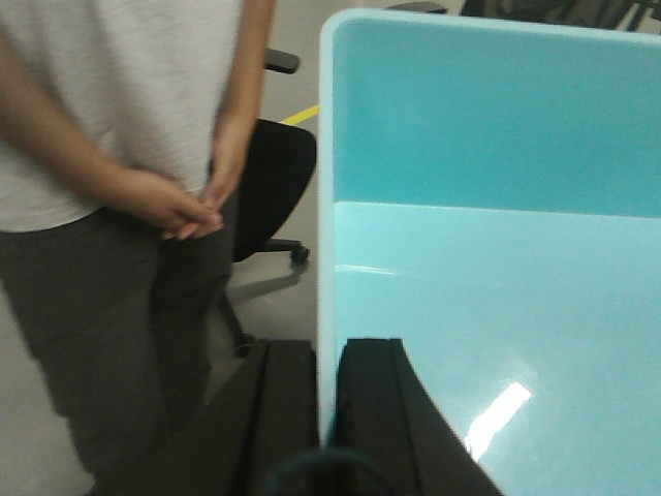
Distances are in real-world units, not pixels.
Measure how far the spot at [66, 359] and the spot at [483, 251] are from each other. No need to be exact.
21 inches.
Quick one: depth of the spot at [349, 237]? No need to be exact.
10 inches.
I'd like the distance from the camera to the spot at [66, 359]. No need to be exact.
24 inches.
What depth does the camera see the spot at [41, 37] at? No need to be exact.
16 inches.
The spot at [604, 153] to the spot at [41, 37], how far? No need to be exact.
16 inches.
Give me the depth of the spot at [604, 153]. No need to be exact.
10 inches.
